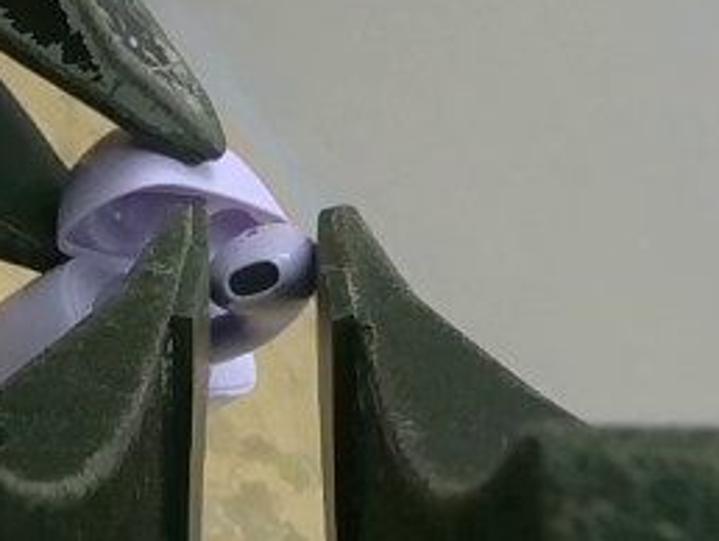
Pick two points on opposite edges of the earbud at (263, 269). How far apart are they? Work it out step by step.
True size ~ 1.6 cm
Endpoints: (263, 224), (263, 341)
Apparent size = 341 - 224 = 117 px
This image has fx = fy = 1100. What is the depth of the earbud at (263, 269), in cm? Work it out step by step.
Depth = focal length * true size / apparent size = 1100 * 1.6 / 117 = 15.0 cm
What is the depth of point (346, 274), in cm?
11.3
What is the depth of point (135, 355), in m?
0.09
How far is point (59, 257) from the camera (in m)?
0.15
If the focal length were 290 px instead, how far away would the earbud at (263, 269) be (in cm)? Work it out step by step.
Depth = focal length * true size / apparent size = 290 * 1.6 / 117 = 4.0 cm
